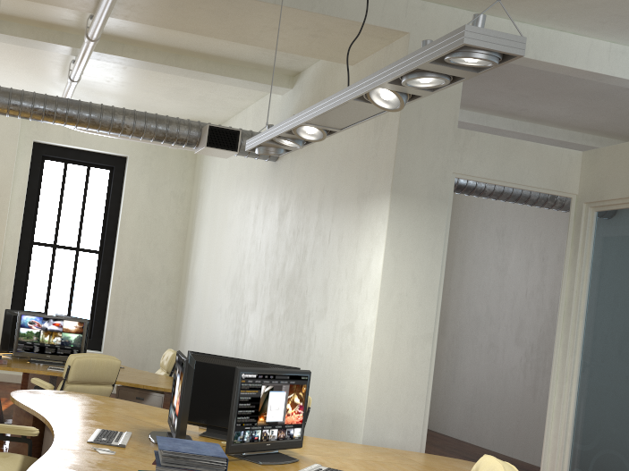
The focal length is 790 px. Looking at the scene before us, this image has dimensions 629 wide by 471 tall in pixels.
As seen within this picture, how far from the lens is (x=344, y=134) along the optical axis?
315 inches

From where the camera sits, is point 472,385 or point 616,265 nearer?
point 616,265

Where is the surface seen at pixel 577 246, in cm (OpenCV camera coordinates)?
(224, 10, 756)

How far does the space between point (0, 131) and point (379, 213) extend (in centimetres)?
743

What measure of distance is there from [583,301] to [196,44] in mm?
4591

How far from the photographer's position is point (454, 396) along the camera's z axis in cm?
1397

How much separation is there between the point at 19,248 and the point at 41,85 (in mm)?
2949

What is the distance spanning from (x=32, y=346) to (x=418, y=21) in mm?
5176

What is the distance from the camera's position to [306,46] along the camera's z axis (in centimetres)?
758

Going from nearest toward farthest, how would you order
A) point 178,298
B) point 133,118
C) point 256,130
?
point 133,118 → point 256,130 → point 178,298

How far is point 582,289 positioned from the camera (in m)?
7.48

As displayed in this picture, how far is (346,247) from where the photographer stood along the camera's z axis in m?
7.56

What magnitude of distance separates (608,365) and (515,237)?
20.4 ft

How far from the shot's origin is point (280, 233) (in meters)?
9.19

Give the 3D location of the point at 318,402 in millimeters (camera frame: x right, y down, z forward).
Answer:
(35, 1573, 7580)

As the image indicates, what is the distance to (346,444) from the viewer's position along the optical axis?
19.7ft

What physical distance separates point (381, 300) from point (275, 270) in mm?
2517

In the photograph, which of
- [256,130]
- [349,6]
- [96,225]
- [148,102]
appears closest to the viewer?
[349,6]

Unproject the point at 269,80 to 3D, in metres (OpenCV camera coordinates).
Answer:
(-0.53, -1.81, 9.45)

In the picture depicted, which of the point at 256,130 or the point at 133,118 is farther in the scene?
the point at 256,130

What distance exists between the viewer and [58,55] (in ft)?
30.8

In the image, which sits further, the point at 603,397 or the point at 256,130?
the point at 256,130

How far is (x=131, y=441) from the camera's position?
15.4 ft
